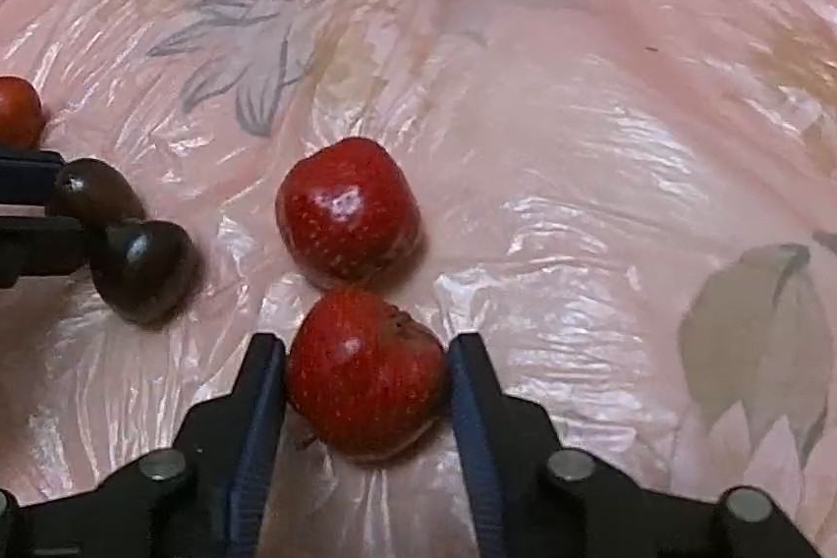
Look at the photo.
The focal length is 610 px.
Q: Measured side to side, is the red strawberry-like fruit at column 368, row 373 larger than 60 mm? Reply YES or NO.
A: NO
